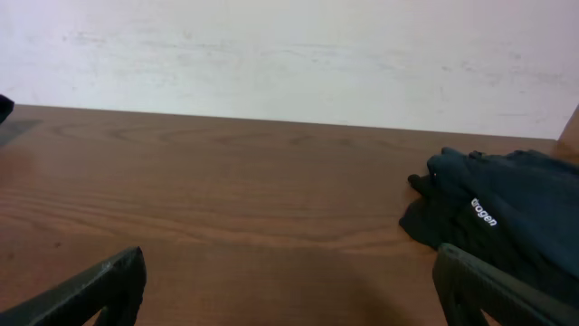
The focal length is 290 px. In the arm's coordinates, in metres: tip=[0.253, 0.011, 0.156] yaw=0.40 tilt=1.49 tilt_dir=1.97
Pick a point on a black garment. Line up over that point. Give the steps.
Black garment: pixel (498, 205)
Where the gripper would land: below the image
Gap right in the image ≈ 0.232 m
Gap up in the image ≈ 0.193 m
Image right, in the arm's axes = (cos(yaw), sin(yaw)) = (cos(0.40), sin(0.40)) = (0.921, 0.389)
Image up, in the arm's axes = (-sin(yaw), cos(yaw)) = (-0.389, 0.921)
Move = gap right * image right + gap up * image up = 0.232 * (0.921, 0.389) + 0.193 * (-0.389, 0.921) = (0.139, 0.268) m
Target = tip + move = (0.253, 0.011) + (0.139, 0.268) = (0.392, 0.279) m
Distance to move = sqrt(0.139^2 + 0.268^2) = 0.302 m
Lined up before moving (within 0.02 m)? 0.302 >= 0.02, so no
